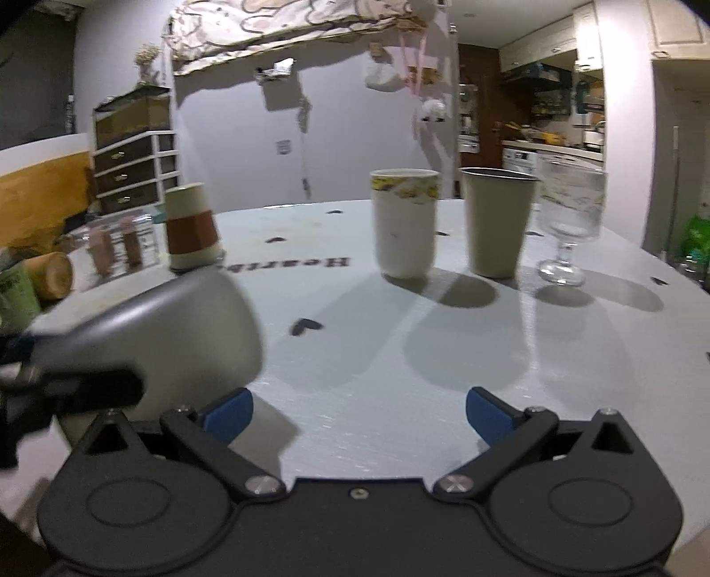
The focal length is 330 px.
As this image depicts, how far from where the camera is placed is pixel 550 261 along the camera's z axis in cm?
32.5

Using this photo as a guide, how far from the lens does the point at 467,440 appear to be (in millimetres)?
146

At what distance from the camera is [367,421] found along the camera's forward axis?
0.162m

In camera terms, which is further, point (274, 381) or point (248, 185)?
point (248, 185)

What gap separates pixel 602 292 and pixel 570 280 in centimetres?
3.9

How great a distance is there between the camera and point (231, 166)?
1146 mm

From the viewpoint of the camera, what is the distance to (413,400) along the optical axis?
174mm

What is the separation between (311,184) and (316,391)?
114.3 centimetres

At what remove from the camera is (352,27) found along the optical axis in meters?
0.857

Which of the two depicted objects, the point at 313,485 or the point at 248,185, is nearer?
the point at 313,485

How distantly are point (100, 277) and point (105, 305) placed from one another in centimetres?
13.2

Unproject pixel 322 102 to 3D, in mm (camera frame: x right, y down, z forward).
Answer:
(-144, -750, 1035)

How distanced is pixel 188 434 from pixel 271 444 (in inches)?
3.37

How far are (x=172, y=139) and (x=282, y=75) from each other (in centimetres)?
50.8

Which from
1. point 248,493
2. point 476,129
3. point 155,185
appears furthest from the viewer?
point 476,129

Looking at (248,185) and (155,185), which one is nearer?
(155,185)

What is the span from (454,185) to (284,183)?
0.664m

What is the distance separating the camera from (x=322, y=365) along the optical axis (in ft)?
0.672

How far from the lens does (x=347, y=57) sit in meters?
0.945

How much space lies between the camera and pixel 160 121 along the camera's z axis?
943 mm

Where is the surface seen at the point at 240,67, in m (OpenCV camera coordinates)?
(-0.459, -0.909, 0.944)

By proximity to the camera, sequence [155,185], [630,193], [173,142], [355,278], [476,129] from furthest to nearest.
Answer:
[476,129]
[630,193]
[173,142]
[155,185]
[355,278]

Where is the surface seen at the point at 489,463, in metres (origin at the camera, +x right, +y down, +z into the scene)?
(0.028, 0.034, 0.062)
